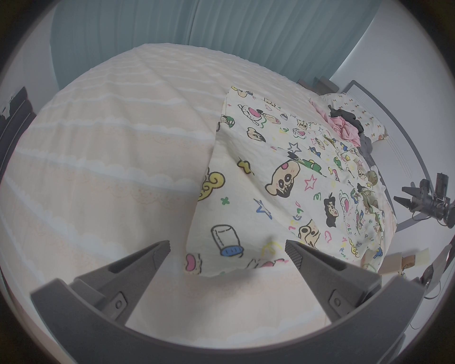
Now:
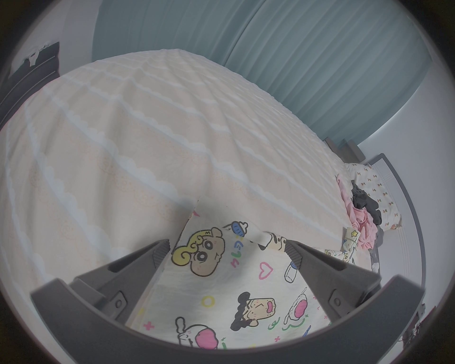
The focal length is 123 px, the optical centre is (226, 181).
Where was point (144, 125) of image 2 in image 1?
[177, 77]
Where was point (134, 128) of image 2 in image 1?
[173, 78]
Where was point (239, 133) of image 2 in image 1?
[226, 76]
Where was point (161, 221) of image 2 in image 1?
[210, 98]
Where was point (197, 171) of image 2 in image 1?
[215, 87]
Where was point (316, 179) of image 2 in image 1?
[287, 97]
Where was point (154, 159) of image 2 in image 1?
[193, 85]
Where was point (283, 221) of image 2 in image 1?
[267, 105]
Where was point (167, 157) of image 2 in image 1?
[199, 84]
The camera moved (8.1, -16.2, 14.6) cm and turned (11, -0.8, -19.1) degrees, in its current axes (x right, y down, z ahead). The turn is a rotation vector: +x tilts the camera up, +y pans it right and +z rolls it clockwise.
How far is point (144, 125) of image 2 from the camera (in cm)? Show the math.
In image 1: (177, 77)
Lens distortion: too large to triangulate
Depth by eye ≈ 14.5 cm
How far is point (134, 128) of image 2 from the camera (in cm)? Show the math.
In image 1: (173, 78)
Lens distortion: too large to triangulate
Depth by eye ≈ 13.5 cm
